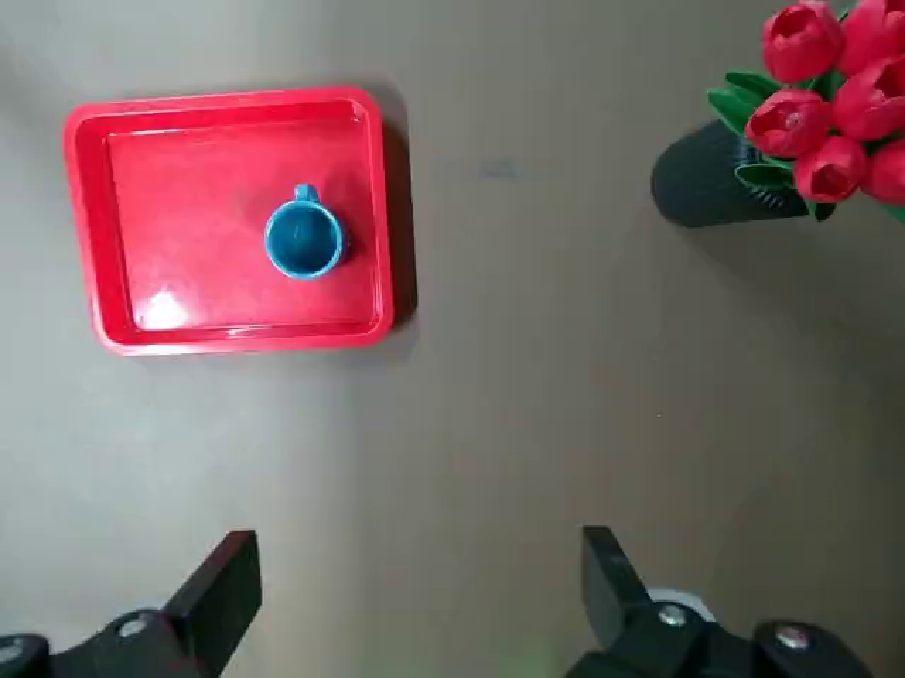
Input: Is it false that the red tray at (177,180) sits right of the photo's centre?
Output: yes
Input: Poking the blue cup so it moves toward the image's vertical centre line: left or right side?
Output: left
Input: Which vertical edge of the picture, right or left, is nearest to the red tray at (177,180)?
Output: left
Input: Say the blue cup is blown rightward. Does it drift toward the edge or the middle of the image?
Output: the middle
